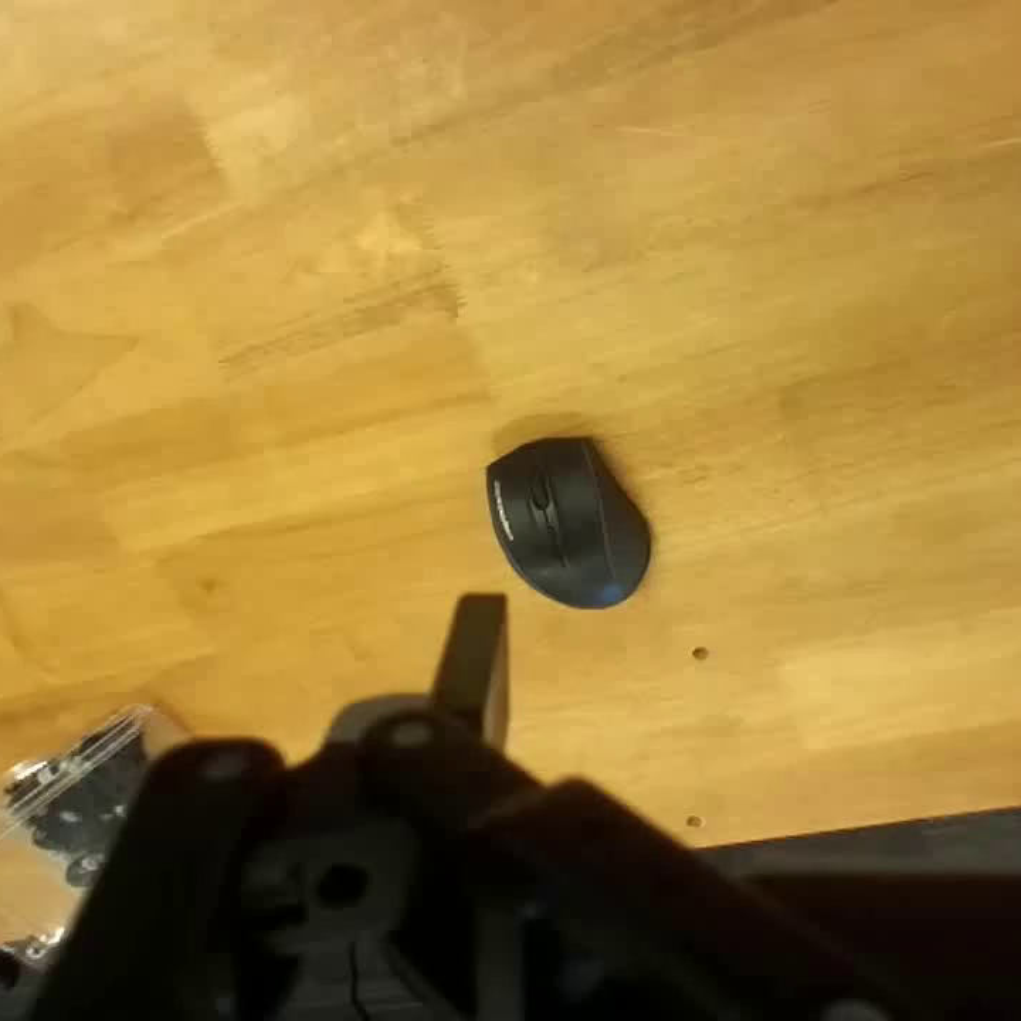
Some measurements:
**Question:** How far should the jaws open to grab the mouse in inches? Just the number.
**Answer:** 2.7

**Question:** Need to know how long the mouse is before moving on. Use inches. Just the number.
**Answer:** 3.9

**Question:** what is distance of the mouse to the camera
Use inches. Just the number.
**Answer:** 20.3

